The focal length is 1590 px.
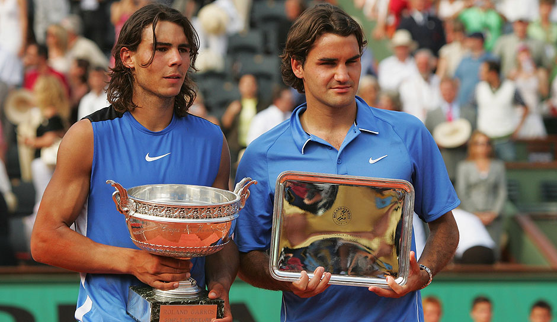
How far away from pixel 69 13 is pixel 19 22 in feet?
9.00

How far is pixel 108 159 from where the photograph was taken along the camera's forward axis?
5859 mm

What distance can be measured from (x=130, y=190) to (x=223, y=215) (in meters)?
0.38

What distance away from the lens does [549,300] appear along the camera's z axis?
12742 mm

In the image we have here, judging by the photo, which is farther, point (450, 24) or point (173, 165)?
point (450, 24)

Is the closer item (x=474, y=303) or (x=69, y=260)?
(x=69, y=260)

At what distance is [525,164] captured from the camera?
1920cm

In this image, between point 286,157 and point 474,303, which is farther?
point 474,303

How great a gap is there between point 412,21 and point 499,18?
208 centimetres

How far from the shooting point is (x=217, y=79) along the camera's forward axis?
20.9m

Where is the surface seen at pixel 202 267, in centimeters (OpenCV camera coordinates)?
(-30, 42, 626)

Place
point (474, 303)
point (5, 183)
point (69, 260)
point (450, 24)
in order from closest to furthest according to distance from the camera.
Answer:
1. point (69, 260)
2. point (474, 303)
3. point (5, 183)
4. point (450, 24)

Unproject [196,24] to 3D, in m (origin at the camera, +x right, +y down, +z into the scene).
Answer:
(-1.14, -1.89, 22.00)

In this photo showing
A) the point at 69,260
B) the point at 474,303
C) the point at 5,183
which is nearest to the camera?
the point at 69,260

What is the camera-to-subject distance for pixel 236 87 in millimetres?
20375

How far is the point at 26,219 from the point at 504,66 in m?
10.3

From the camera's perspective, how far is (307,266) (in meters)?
5.98

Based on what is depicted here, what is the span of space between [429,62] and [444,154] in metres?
2.68

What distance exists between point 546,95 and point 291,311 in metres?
17.2

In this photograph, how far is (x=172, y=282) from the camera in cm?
556

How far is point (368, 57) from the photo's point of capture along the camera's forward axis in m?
21.7

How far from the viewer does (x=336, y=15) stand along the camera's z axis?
6.26 meters

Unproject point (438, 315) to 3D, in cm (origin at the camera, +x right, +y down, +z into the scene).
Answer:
(129, 124, 1275)
